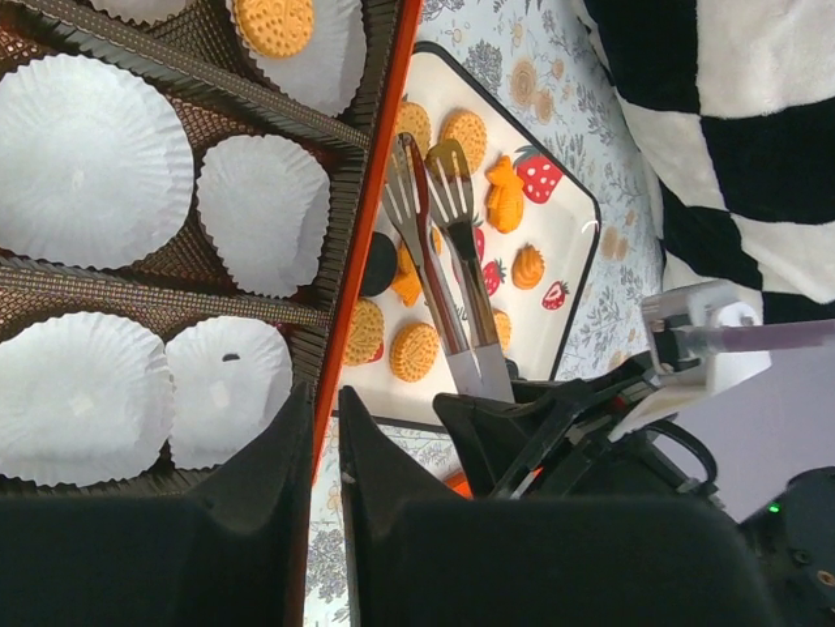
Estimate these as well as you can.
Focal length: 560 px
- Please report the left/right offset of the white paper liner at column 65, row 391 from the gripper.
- Something like 13.3 cm left.
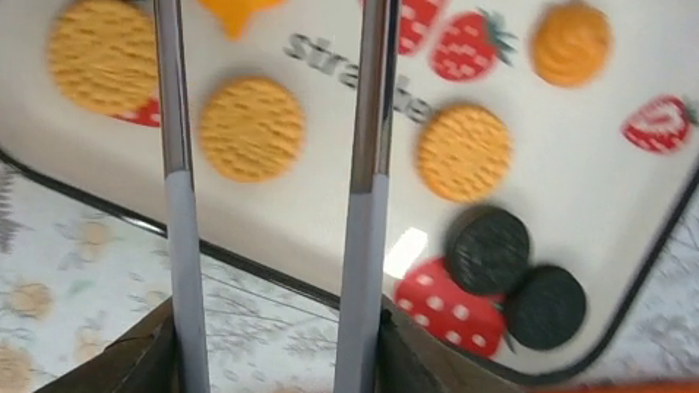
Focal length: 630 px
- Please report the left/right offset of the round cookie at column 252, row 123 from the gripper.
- Something like 1.3 cm left.
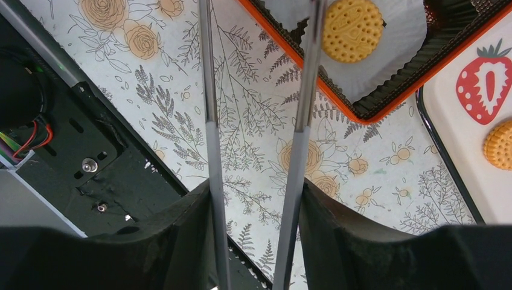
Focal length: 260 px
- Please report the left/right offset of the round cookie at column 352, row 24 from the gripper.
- Something like 7.3 cm right.
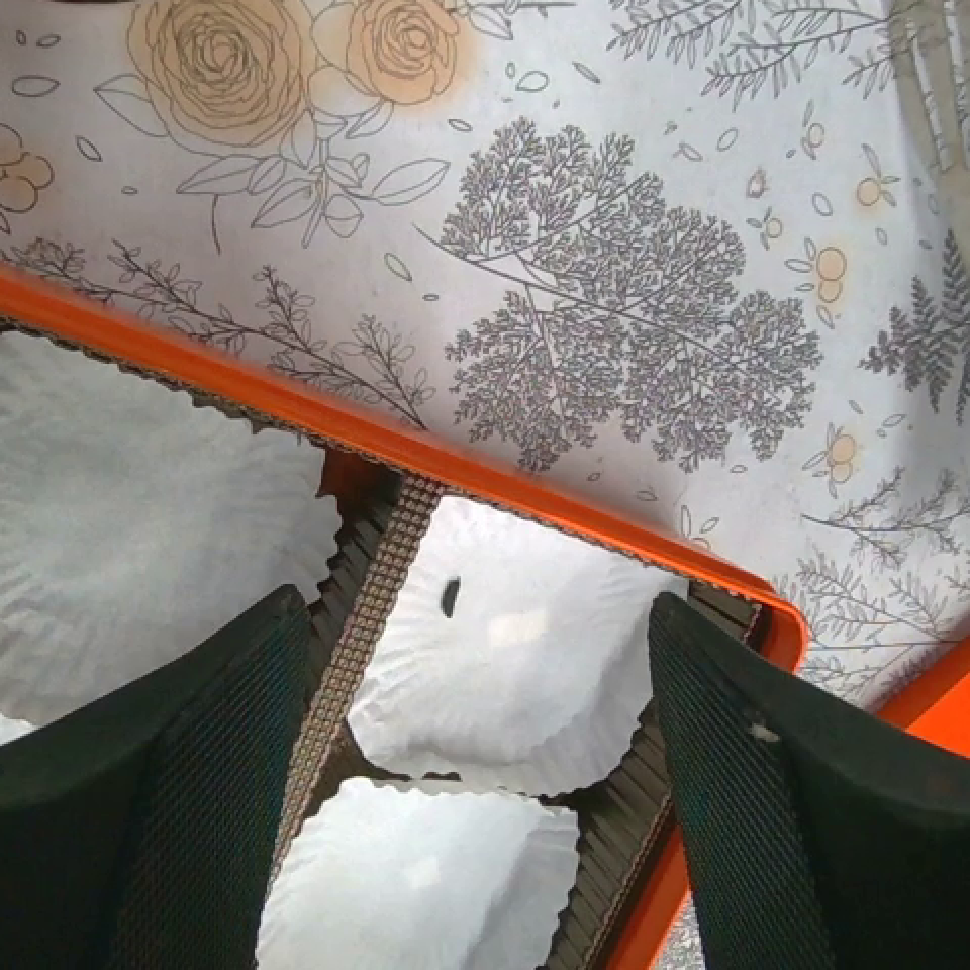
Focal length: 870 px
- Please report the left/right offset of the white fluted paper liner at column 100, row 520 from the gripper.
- Something like 8.7 cm left.
